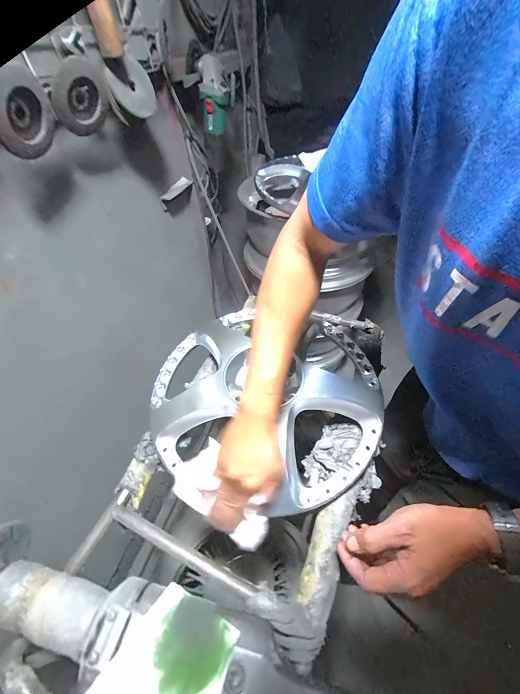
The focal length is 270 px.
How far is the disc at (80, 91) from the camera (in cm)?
40.9
